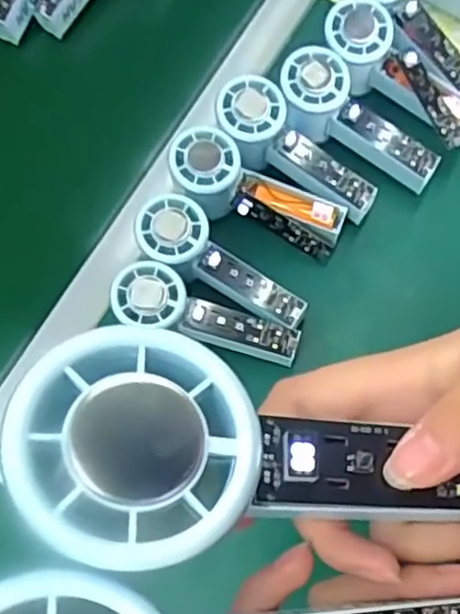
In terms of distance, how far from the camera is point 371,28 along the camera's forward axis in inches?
24.23

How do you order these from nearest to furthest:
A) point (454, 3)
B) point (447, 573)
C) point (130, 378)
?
1. point (130, 378)
2. point (447, 573)
3. point (454, 3)

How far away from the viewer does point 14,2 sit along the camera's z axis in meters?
0.704

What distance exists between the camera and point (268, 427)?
178 mm

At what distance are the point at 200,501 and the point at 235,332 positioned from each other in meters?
0.401

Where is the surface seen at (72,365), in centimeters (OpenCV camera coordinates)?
(-3.6, 1.5, 16.4)

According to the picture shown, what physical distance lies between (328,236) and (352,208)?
33 mm

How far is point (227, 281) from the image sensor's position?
57.3 centimetres

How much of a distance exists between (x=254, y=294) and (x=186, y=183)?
0.106 m

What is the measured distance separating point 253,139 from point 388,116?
121 millimetres

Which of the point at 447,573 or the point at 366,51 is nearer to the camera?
the point at 447,573

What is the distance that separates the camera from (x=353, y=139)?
0.615 m

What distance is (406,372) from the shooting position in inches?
7.64

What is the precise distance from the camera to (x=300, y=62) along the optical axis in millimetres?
609

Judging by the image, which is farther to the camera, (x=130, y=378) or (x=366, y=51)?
(x=366, y=51)

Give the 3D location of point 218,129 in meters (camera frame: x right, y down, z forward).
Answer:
(-0.006, -0.140, 0.600)

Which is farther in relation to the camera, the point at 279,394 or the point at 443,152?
the point at 443,152

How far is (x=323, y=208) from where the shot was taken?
589 millimetres

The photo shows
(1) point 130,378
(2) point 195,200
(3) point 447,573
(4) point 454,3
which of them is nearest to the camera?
(1) point 130,378

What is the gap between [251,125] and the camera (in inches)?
23.39

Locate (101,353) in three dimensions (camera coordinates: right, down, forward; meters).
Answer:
(-0.030, 0.012, 0.166)

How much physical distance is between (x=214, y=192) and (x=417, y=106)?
0.667 ft

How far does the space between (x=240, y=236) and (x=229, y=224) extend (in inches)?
0.53
